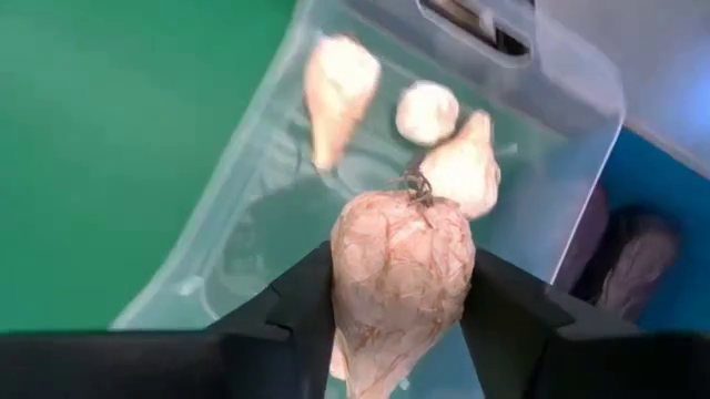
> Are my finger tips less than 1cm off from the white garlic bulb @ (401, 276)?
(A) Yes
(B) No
(B)
